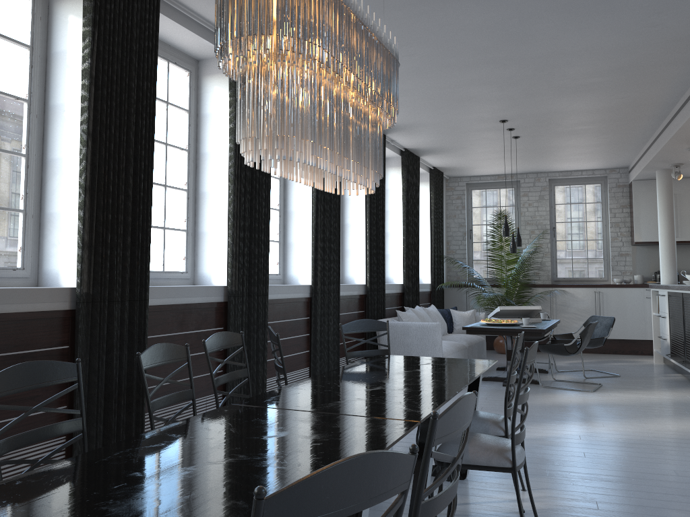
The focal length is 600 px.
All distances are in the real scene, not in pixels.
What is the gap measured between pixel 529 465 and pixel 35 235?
356 cm

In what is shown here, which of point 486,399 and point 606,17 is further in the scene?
point 486,399

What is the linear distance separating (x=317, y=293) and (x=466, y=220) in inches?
239

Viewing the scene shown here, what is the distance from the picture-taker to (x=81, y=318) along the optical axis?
352 cm

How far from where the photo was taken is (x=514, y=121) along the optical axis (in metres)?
7.70

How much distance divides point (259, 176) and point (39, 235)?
6.70 feet

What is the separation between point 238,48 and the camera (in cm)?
209

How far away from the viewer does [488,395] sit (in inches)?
258

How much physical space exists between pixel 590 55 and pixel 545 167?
18.4 feet

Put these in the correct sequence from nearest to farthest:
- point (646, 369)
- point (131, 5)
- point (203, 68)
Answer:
point (131, 5), point (203, 68), point (646, 369)

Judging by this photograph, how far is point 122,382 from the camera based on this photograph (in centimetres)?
379

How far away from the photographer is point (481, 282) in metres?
11.6

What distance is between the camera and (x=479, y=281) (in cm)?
1046

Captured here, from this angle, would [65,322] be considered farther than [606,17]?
No

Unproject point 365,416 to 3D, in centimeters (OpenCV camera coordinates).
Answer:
(8, 74, 244)

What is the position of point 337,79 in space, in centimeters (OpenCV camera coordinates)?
(-3, -63, 242)

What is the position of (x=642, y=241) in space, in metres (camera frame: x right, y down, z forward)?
(5.11, 0.12, 10.26)

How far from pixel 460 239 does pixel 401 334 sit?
194 inches

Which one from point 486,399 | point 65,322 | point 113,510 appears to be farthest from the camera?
point 486,399

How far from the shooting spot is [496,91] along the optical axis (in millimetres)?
6478

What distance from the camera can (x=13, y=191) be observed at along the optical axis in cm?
362

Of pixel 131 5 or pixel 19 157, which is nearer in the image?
pixel 19 157

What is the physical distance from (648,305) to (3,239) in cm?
973
